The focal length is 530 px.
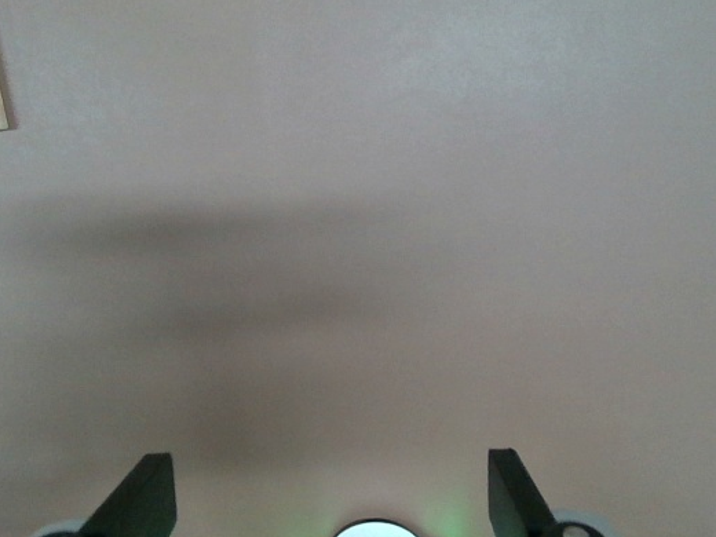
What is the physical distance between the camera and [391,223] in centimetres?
62.8

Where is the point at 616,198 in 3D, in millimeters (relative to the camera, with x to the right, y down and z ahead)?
(298, -80, 605)

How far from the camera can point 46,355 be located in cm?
70.0

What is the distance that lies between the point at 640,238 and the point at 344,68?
39.5cm

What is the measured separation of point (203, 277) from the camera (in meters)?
0.658

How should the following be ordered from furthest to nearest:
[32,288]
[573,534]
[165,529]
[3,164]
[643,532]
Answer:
[643,532]
[32,288]
[3,164]
[165,529]
[573,534]

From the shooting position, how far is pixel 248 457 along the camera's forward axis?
72.5 cm

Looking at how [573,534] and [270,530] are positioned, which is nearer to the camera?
[573,534]

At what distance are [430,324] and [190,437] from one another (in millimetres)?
357

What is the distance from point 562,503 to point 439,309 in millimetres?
331

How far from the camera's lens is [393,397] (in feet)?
2.261

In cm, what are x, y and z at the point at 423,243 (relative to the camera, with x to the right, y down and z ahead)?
(7.8, -3.0, 63.2)

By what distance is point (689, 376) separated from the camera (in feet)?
2.162

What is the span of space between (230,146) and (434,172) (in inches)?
9.27

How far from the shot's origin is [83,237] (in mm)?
652

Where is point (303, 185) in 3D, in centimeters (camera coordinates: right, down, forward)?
(-6.3, -9.7, 62.0)

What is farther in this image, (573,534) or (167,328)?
(167,328)

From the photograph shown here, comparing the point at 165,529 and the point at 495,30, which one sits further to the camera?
the point at 495,30

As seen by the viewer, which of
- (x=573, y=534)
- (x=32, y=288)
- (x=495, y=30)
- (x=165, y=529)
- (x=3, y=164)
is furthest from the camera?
(x=32, y=288)

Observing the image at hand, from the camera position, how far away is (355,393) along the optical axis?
0.690 meters

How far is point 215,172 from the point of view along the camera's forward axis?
62.2 centimetres

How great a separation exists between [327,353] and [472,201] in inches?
10.23

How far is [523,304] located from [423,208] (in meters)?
0.172
